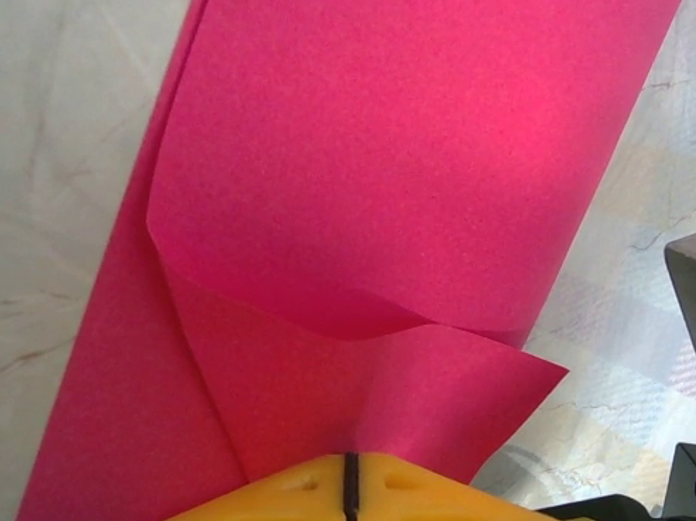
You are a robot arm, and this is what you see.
(1) Looking at this photo, what's the depth of the paper @ 396,143? No need to be exact. Spell it out.
Solution: Eight centimetres.
(2) How much more distant than the surface at 225,276 is the surface at 692,58? No need to be exact. Spell it out.
Solution: Eight centimetres.
(3) Does the surface at 647,219 or the surface at 575,494 sit farther from the camera?
Solution: The surface at 575,494.
(4) Guess how far the surface at 357,324 is from the lens. No need to be exact. Spell it out.
Solution: Eight centimetres.
(5) Give the depth of the surface at 678,199 relative to the camera. No need to be exact. Spell it out.
Solution: Eighteen centimetres.
(6) Estimate the distance between the camera and the surface at 194,62. No need to be exact. Spell it out.
Solution: Five centimetres.
(7) Measure the surface at 678,199 to the paper @ 396,143, straight line. No need to be exact. Spell it out.
Solution: Fourteen centimetres.
